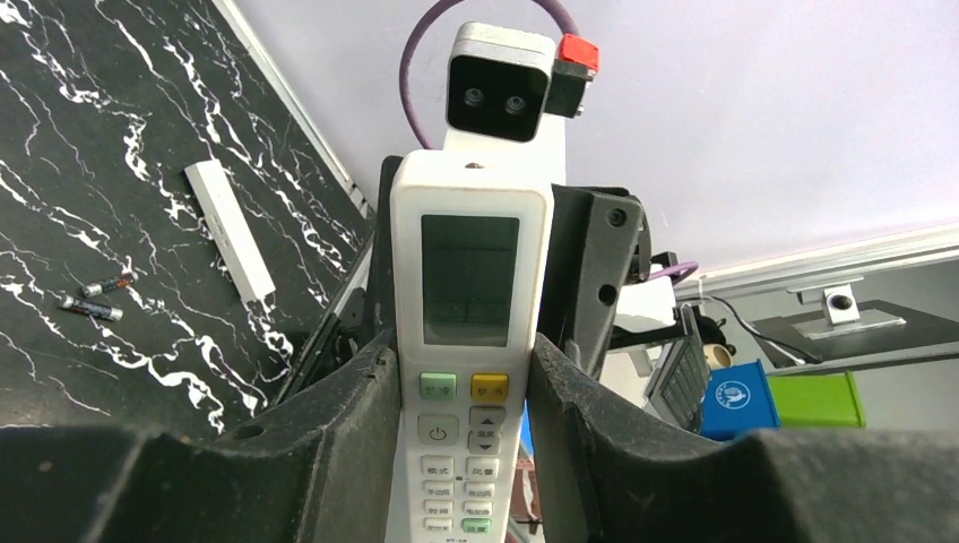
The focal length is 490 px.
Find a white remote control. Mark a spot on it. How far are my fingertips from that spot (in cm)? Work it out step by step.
Where the fingertips would meet: pixel (462, 334), depth: about 14.9 cm
White remote control: pixel (471, 200), depth: about 10.3 cm
Forward = object depth - fingertip depth = 10.3 - 14.9 = -4.6 cm
Right of the fingertips: about 0.2 cm
Down from the fingertips: about -3.4 cm
Distance = sqrt(forward^2 + right^2 + down^2) = sqrt((-4.6)^2 + 0.2^2 + (-3.4)^2) = 5.7 cm
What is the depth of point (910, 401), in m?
2.626
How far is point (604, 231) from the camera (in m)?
0.198
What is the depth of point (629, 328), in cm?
50.5
